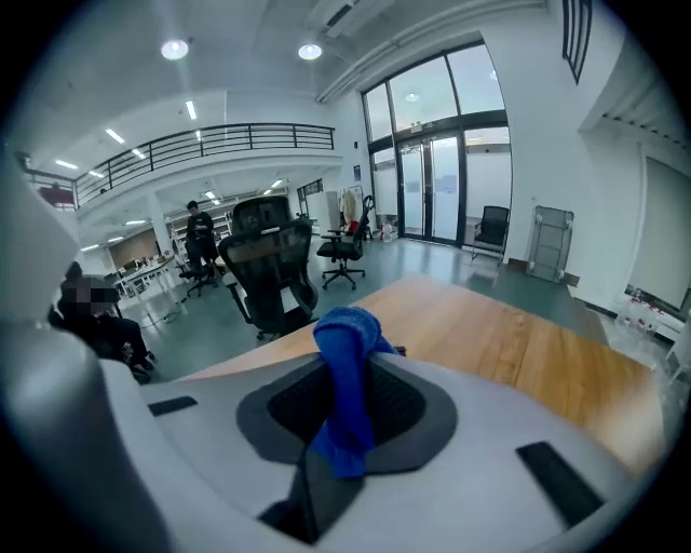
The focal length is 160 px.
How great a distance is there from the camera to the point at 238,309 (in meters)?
1.98

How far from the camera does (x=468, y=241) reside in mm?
3008

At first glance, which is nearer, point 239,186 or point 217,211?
point 217,211

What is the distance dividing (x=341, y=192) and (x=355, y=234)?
3.99m

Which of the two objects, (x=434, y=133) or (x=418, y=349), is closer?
(x=418, y=349)

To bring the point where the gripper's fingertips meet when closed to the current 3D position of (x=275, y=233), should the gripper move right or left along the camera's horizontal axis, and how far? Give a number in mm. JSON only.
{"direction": "left", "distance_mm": 356}

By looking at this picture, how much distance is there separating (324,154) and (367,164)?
1401 mm

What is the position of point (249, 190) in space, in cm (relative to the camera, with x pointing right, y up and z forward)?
(-347.0, 292.6, 500.7)

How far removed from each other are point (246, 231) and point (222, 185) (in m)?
5.99

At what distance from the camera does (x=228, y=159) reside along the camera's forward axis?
3032 mm

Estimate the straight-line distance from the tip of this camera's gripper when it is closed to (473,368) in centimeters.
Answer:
34.4

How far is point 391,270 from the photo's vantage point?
256.8 cm

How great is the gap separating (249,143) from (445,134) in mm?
4856

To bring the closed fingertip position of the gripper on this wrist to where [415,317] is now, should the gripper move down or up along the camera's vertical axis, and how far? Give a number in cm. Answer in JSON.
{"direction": "down", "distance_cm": 7.6}

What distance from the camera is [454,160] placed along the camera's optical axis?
2.63 m

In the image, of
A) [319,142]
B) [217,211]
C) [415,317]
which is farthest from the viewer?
[319,142]

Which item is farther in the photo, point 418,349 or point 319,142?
point 319,142

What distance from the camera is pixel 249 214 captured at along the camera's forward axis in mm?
699

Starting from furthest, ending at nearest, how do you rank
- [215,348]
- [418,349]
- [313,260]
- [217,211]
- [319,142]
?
[319,142] > [217,211] > [313,260] > [215,348] > [418,349]

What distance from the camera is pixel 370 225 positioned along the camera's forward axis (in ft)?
15.87

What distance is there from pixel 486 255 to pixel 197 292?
19.415 ft

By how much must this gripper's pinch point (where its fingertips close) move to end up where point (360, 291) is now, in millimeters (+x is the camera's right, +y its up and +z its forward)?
(184, -196, 1986)

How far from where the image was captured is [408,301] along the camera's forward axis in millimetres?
505

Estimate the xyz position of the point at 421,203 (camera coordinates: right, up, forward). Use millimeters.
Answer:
(1840, 1674, 3614)

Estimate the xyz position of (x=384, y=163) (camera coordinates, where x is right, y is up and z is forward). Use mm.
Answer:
(1084, 3054, 4038)

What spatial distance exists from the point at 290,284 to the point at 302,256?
0.625ft

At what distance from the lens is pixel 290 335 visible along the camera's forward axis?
16.68 inches
